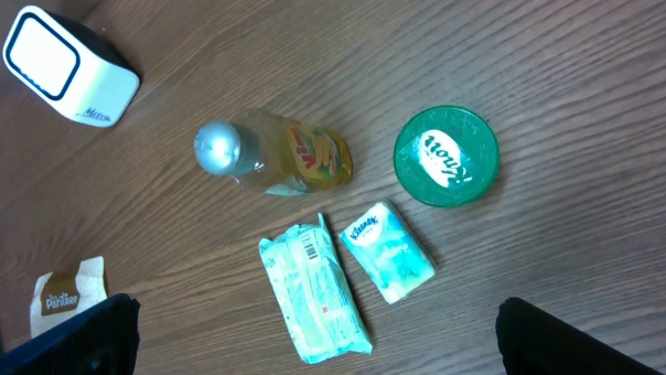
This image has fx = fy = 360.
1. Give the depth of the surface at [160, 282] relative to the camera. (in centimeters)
43.9 centimeters.
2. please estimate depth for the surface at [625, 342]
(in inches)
10.2 inches.
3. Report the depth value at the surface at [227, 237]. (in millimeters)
397 millimeters.
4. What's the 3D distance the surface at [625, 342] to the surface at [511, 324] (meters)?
0.250 meters.
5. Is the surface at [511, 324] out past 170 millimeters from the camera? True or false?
False.
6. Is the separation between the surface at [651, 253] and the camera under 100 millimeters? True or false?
False.
